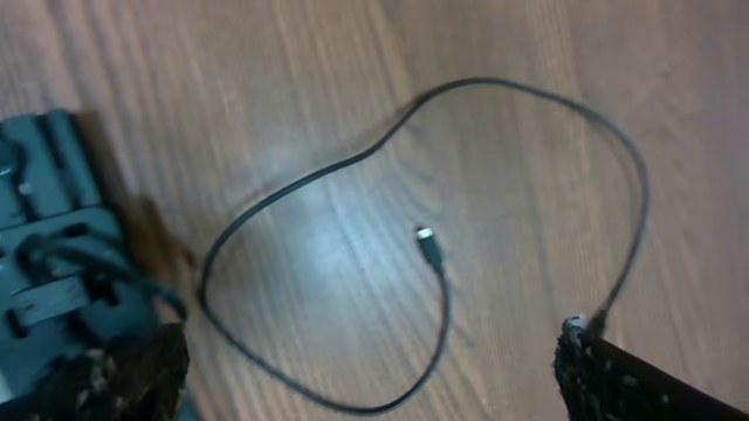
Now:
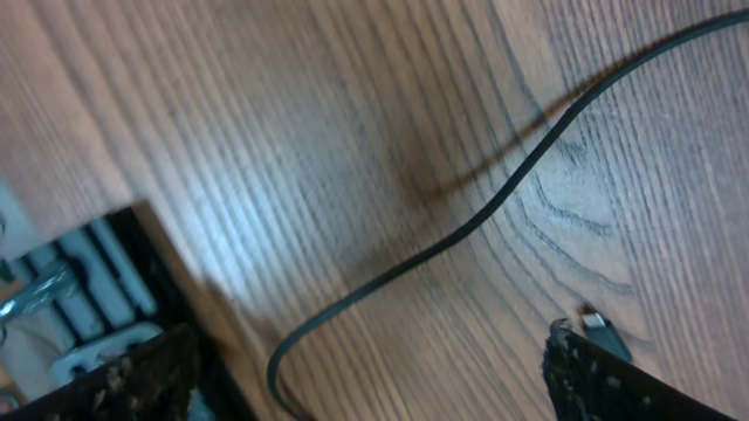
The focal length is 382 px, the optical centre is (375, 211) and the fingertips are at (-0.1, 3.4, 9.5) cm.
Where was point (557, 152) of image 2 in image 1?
[407, 131]
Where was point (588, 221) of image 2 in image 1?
[421, 174]
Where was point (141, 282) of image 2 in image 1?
[88, 175]
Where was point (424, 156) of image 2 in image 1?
[333, 118]
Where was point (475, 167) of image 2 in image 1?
[362, 131]
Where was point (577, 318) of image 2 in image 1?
[414, 235]
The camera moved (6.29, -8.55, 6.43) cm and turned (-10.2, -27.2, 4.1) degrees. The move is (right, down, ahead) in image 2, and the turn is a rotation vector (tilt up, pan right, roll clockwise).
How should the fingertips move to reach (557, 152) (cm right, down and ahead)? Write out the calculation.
Match in image 1: (407, 131)
Lens distortion: small
With the camera's turn undone = (407, 131) rotated by (10.2, 27.2, -4.1) degrees = (612, 23)
Disparity in y = 23 - 152 = -129 px
Pixels from centre = 23 - 211 = -188 px
Depth = (focal length × move down - pixels from centre × move ahead) / disparity = (382 × (-8.55) - (-188) × 6.43) / (-129) = (-3266.1 - (-1208.84)) / (-129) = -2057.26 / (-129) = 15.9 cm
Right of the camera = (x - centre x) × depth / focal length = (557 - 375) × 15.9 / 382 = 7.6 cm
Down from the camera = (y - centre y) × depth / focal length = (152 - 211) × 15.9 / 382 = -2.5 cm
From the fingertips = (right, down, depth) - fingertips = (7.6, -2.5, 15.9) - (-0.1, 3.4, 9.5) = (7.7, -5.9, 6.4) cm
Between the fingers? no
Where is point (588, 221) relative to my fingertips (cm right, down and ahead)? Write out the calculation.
Match in image 1: (421, 174)
Lens distortion: small
With the camera's turn undone = (421, 174) rotated by (10.2, 27.2, -4.1) degrees = (634, 75)
Disparity in y = 75 - 221 = -146 px
Pixels from centre = 75 - 211 = -136 px
Depth = (focal length × move down - pixels from centre × move ahead) / disparity = (382 × (-8.55) - (-136) × 6.43) / (-146) = (-3266.1 - (-874.48)) / (-146) = -2391.62 / (-146) = 16.4 cm
Right of the camera = (x - centre x) × depth / focal length = (588 - 375) × 16.4 / 382 = 9.1 cm
Down from the camera = (y - centre y) × depth / focal length = (221 - 211) × 16.4 / 382 = 0.4 cm
From the fingertips = (right, down, depth) - fingertips = (9.1, 0.4, 16.4) - (-0.1, 3.4, 9.5) = (9.2, -3.0, 6.9) cm
Between the fingers? no
